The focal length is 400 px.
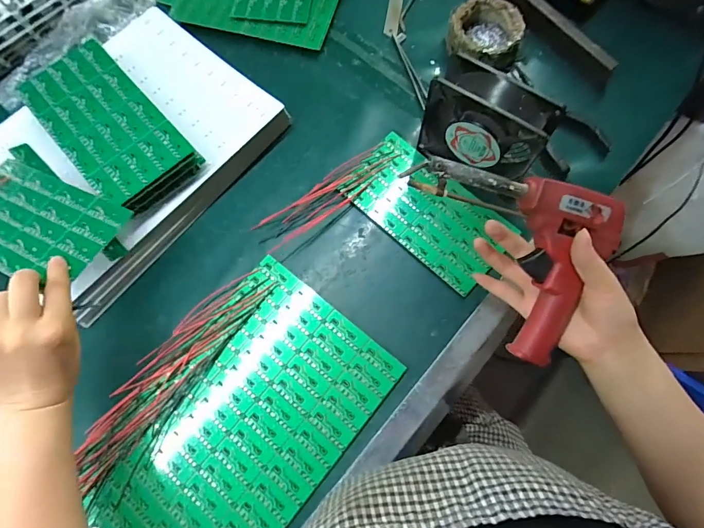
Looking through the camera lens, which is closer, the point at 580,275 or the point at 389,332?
the point at 580,275

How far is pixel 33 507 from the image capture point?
302 mm

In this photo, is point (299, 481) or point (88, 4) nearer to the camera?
point (299, 481)

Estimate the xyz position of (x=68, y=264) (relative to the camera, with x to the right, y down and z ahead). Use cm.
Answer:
(-24.9, 0.1, 35.3)

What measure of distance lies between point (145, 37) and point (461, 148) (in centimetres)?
40.8

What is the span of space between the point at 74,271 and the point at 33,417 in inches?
4.72

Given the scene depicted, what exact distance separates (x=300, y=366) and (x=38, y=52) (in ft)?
1.746

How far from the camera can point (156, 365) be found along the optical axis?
1.336ft

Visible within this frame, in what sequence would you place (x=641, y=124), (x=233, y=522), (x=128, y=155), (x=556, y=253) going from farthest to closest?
(x=641, y=124), (x=128, y=155), (x=233, y=522), (x=556, y=253)

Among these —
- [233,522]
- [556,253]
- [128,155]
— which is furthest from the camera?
[128,155]

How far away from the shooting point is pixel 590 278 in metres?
0.327

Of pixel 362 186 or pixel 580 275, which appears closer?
pixel 580 275

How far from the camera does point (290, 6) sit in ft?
1.718

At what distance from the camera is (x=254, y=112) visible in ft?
1.501

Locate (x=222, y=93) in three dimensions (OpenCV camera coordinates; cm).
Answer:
(-15.2, -20.0, 47.2)

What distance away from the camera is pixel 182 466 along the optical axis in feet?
1.253

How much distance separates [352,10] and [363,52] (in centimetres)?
6.8

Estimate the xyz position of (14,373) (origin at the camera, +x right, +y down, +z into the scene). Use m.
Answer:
(-0.257, 0.084, 0.306)

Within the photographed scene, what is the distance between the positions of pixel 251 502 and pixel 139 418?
136 mm

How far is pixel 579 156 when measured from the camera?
483mm

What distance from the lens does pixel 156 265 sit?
441mm

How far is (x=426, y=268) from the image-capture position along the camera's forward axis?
43.7cm

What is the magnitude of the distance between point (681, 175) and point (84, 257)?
871mm
